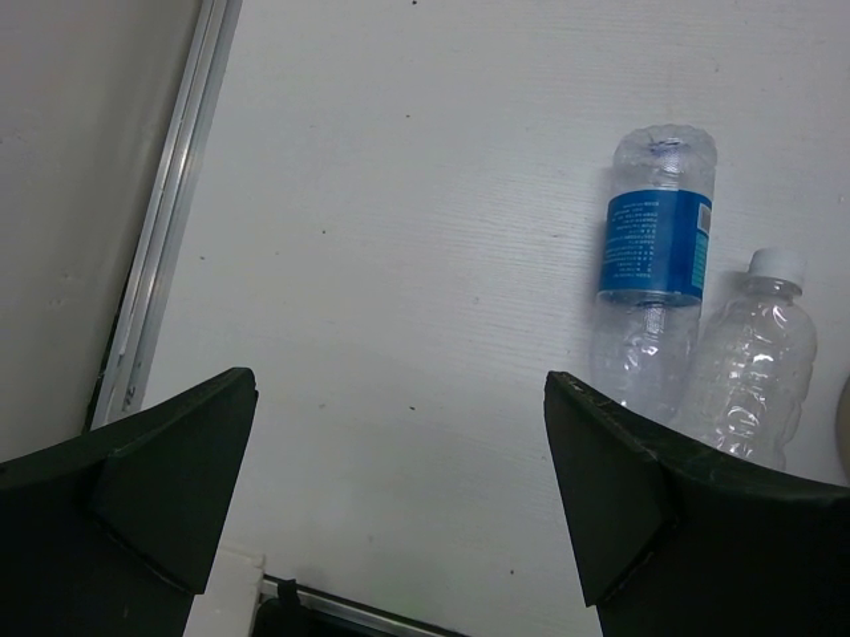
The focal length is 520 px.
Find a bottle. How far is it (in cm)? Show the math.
Location: (659, 209)
Edge pixels: (602, 266), (703, 278)
Span in the image = sqrt((703 - 602)**2 + (278 - 266)**2) = 102 px
True span ~ 6.0 cm
Distance from the camera = focal length * true span / span in the image = 520 * 6.0 / 102 = 30.6 cm
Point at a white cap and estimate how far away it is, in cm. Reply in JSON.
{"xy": [784, 264], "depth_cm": 31.7}
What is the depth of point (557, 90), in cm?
40.0
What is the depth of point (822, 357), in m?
0.347
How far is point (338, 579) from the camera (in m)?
0.388
